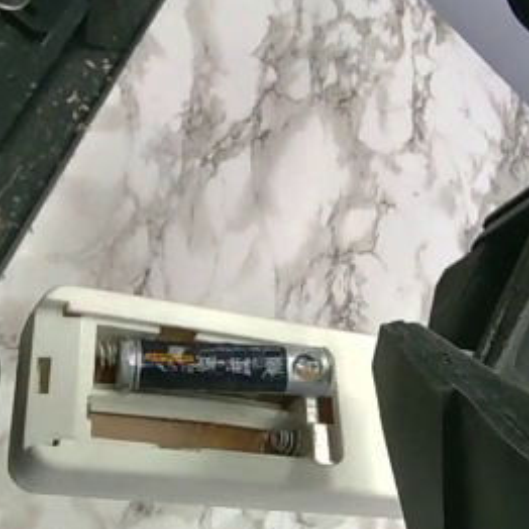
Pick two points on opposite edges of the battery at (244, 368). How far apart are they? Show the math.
Physical size ≈ 4.6 cm
Opposite edges: (99, 363), (331, 371)
Size in the image = √((331 - 99)² + (371 - 363)²) = 232 px
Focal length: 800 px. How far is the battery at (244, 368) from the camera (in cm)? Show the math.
Depth = focal length · physical size / size in the image = 800 · 4.6 / 232 = 15.9 cm
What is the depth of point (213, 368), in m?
0.150
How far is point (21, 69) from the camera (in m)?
0.424
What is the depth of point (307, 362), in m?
0.159
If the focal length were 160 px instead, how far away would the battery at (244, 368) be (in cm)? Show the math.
Depth = focal length · physical size / size in the image = 160 · 4.6 / 232 = 3.2 cm
